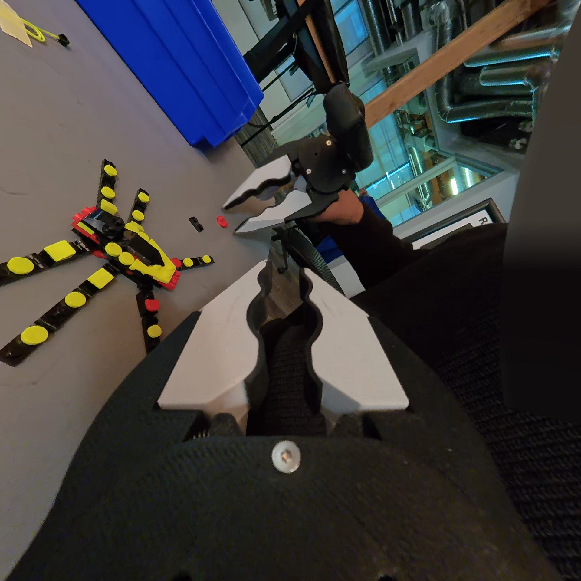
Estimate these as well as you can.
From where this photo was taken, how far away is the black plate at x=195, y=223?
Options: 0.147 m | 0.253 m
0.253 m
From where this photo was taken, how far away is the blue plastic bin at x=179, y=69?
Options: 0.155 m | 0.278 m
0.278 m
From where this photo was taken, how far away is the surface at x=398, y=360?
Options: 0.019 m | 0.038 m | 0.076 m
0.076 m
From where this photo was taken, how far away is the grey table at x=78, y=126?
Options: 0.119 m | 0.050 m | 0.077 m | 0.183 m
0.183 m
